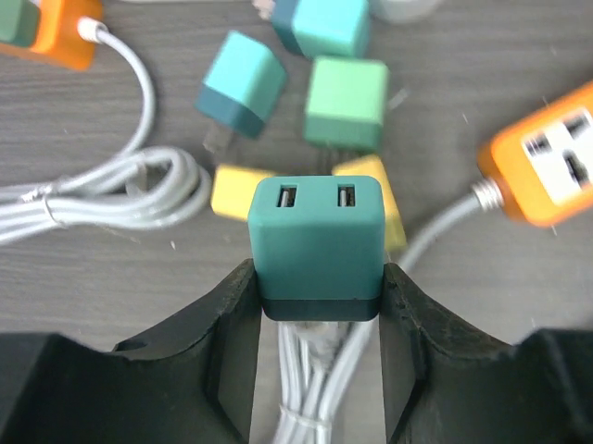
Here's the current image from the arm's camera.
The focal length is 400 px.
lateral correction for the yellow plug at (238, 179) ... left
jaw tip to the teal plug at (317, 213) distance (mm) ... 40
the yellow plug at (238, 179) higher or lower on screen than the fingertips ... higher
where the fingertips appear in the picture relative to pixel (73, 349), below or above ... above
